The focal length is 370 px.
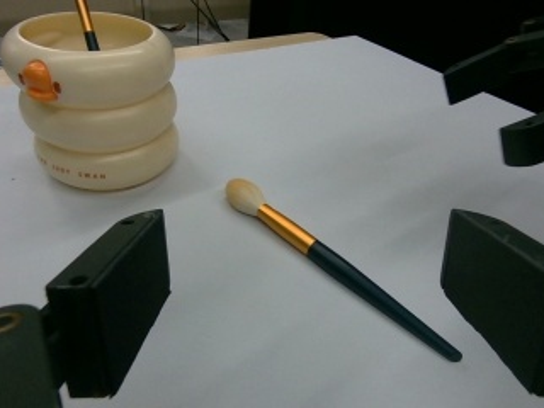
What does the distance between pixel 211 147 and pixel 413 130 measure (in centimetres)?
22.3

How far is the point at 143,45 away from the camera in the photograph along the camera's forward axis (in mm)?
228

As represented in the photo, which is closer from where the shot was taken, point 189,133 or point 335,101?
point 189,133

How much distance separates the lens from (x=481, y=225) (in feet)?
0.277

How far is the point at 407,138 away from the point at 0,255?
361mm

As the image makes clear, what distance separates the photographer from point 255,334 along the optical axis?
0.655 ft

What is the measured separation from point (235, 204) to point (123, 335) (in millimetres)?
191

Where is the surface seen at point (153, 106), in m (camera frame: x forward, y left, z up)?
(0.248, 0.079, 0.066)

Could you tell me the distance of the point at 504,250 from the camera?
0.077 meters

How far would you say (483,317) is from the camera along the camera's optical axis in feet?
0.276

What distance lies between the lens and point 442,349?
0.657 feet

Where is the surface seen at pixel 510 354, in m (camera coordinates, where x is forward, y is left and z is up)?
(0.076, -0.050, -0.032)

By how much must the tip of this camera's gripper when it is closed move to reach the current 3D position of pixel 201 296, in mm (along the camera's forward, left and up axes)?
(100, 52, -46)

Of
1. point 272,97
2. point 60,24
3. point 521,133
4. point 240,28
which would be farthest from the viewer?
point 240,28

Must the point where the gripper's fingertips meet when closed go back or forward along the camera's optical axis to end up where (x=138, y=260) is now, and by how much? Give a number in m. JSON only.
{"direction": "back", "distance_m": 0.031}

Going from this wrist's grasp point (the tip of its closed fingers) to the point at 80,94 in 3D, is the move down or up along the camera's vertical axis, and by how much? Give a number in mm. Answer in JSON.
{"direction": "up", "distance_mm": 71}

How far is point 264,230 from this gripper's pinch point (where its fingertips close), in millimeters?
149

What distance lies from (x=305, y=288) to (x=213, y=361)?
0.070 metres

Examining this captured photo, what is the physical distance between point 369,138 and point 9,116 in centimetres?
33.9

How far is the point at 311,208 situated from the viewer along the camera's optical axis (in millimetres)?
285

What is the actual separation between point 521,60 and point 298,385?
0.770 feet

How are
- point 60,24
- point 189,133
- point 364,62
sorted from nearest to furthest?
1. point 60,24
2. point 189,133
3. point 364,62

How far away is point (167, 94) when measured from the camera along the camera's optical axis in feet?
0.851

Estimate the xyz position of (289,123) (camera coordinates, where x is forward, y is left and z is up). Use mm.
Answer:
(382, -18, 84)

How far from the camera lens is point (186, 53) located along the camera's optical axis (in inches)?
21.33

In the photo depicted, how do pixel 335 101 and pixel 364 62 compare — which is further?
pixel 364 62

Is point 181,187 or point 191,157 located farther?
point 191,157
